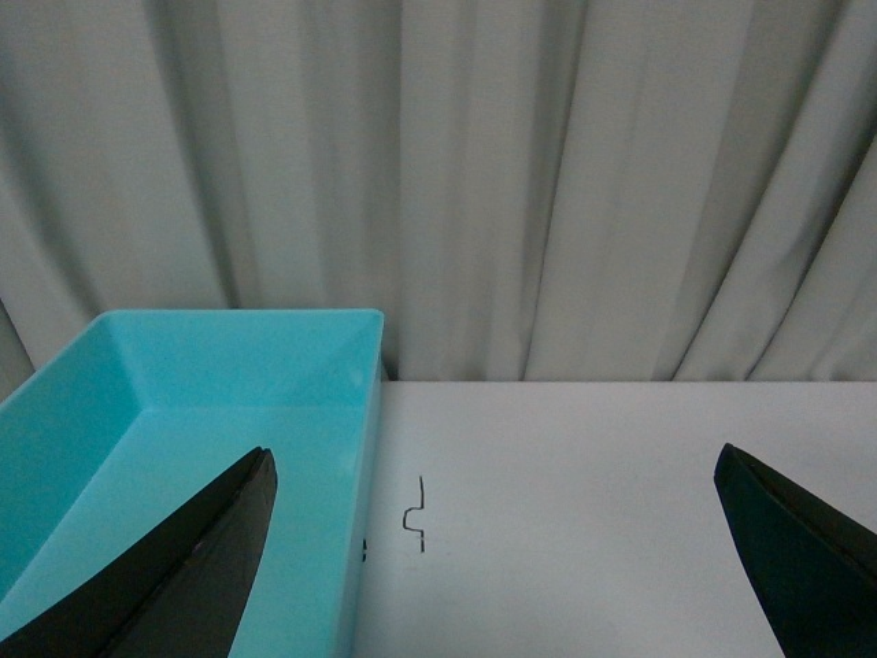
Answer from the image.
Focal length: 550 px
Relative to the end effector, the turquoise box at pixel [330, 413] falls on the left.
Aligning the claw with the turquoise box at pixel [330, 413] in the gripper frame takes 106 mm left and 240 mm down.
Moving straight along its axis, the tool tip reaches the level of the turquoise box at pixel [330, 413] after 319 mm.
